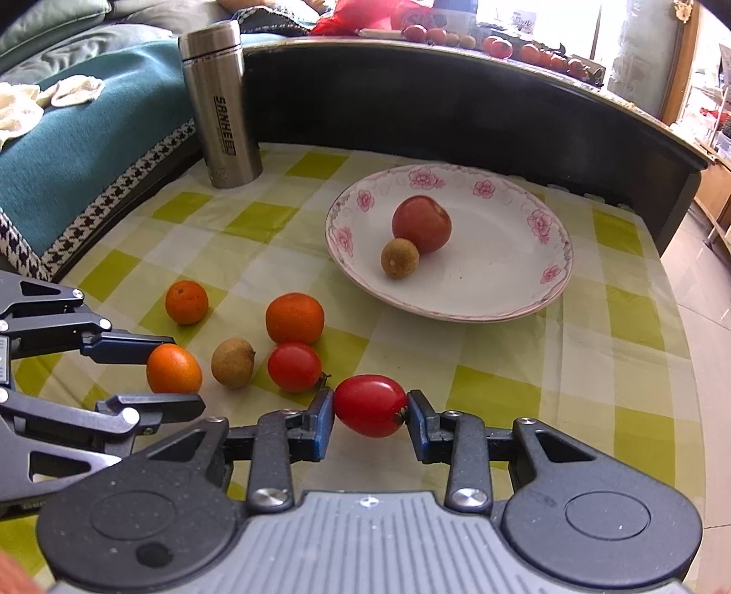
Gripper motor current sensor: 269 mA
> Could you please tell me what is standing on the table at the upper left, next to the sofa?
A stainless steel flask
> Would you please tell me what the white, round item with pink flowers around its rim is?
A plate
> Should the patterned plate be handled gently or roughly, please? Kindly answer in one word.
Gently
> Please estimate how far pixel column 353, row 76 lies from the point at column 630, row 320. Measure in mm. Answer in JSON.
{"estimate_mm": 355}
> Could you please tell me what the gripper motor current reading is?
269 mA
